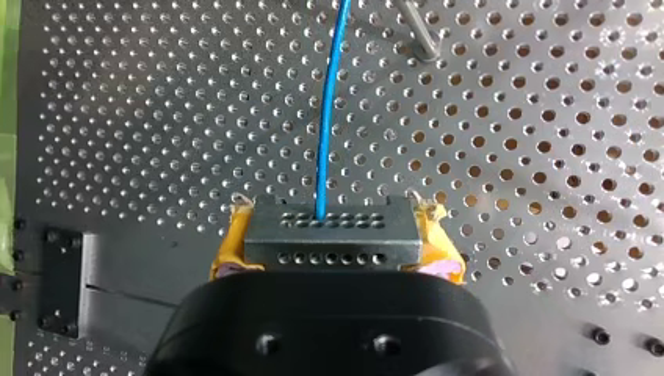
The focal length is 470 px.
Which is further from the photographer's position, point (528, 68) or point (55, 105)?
point (55, 105)

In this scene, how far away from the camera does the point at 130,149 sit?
1.356 ft

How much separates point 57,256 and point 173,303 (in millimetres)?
127

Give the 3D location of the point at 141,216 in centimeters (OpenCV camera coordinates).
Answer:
(-16.8, 1.4, 41.4)

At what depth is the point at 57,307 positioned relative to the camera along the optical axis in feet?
1.453

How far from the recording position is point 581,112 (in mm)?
299

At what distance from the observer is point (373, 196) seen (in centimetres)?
34.3

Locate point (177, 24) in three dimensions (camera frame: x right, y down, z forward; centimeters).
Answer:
(-12.8, -14.5, 38.7)

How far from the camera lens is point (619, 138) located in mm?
293

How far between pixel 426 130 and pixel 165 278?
0.833 ft

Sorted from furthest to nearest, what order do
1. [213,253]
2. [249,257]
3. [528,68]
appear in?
[213,253]
[528,68]
[249,257]

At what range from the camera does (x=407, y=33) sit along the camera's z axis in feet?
1.082

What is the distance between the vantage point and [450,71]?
0.321m

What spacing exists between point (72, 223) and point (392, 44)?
0.328 m

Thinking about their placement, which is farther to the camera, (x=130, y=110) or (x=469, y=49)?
(x=130, y=110)

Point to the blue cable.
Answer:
(326, 118)

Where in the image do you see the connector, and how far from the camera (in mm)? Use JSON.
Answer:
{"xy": [329, 251], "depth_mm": 112}

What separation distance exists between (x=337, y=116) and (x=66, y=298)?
30.6cm

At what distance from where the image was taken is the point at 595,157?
298 millimetres
